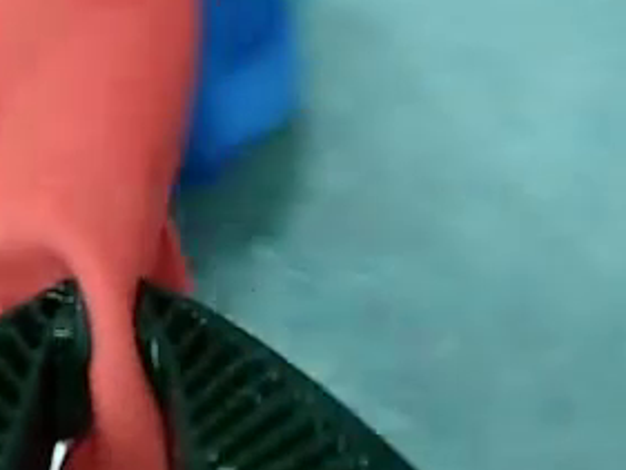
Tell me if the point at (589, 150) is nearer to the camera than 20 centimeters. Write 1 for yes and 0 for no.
0
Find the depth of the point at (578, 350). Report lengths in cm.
35.0 centimeters
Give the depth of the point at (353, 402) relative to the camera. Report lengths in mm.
334 millimeters
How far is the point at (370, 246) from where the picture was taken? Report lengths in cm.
35.1 centimeters
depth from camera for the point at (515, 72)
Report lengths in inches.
14.9 inches
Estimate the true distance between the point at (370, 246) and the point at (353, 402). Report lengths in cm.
5.2 centimeters
